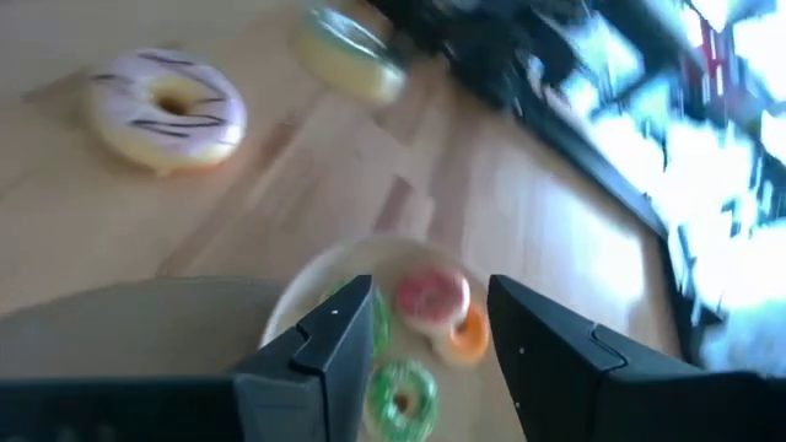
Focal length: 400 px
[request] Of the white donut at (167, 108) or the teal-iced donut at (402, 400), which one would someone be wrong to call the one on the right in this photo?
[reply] the white donut
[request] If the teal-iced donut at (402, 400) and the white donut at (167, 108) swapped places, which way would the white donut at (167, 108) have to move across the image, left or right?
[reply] right
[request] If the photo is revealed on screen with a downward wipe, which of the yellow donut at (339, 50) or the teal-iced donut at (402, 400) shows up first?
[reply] the yellow donut
